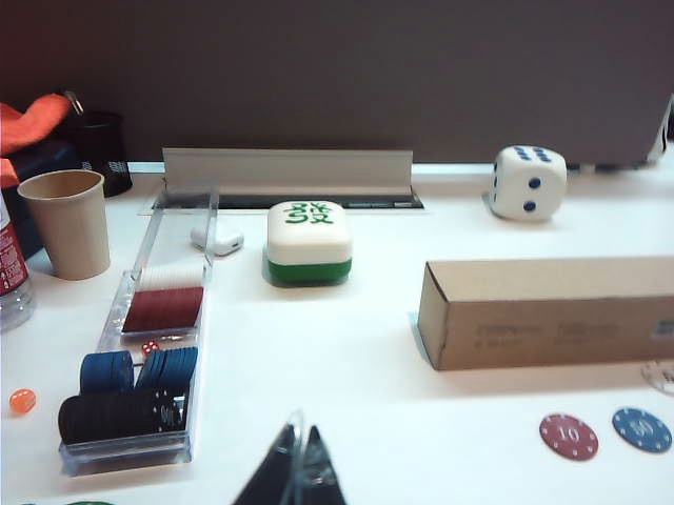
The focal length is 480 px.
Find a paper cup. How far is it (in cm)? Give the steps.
Pixel: (65, 223)
Edges: (59, 170), (68, 280)
Apparent span = sqrt((68 - 59)^2 + (280 - 170)^2) = 110 px
Real span: about 11.2 cm
Distance = focal length * real span / apparent span = 480 * 11.2 / 110 = 48.9 cm
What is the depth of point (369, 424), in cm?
34.2
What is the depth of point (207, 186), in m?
0.713
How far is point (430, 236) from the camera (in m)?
0.605
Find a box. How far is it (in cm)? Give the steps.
Pixel: (548, 310)
Edges: (543, 258), (545, 365)
Apparent span = sqrt((545 - 543)^2 + (365 - 258)^2) = 107 px
Real span: about 9.1 cm
Distance = focal length * real span / apparent span = 480 * 9.1 / 107 = 40.8 cm
